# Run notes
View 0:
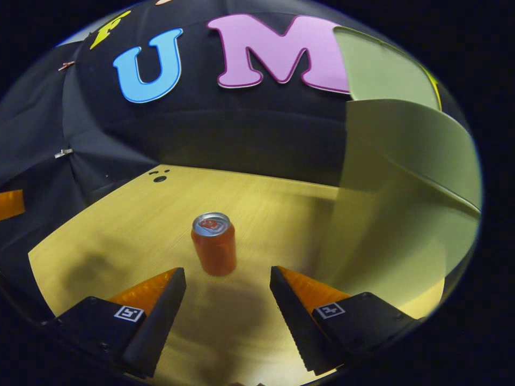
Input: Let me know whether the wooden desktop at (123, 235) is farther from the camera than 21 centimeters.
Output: yes
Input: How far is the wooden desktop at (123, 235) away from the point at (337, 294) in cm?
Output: around 44.2 centimeters
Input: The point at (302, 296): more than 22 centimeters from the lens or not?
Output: no
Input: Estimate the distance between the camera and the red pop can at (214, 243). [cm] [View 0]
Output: around 20.6 centimeters
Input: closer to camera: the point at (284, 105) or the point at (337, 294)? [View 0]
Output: the point at (337, 294)
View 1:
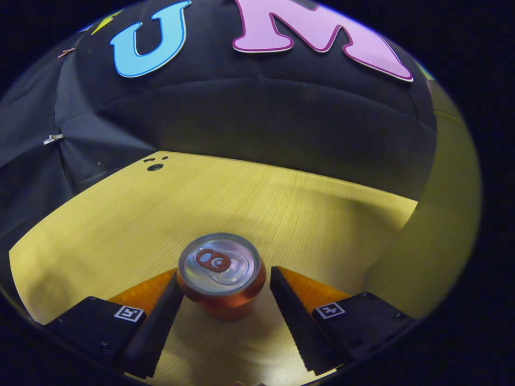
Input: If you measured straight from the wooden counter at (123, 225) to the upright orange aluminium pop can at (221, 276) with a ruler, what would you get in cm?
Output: around 27.7 centimeters
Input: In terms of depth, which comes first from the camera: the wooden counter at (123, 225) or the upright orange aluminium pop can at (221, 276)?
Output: the upright orange aluminium pop can
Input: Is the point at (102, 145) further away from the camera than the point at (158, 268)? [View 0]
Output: yes
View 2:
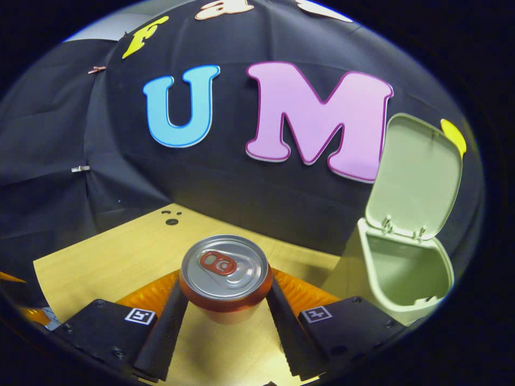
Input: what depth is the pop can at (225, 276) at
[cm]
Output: around 9.6 centimeters
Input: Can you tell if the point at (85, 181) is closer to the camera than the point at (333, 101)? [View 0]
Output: no
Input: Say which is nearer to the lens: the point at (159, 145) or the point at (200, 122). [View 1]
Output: the point at (200, 122)
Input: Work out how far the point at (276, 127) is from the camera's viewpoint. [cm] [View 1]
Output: around 35.4 centimeters
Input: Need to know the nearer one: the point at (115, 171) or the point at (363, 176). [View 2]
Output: the point at (363, 176)
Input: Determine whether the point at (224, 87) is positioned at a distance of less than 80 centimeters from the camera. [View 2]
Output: yes
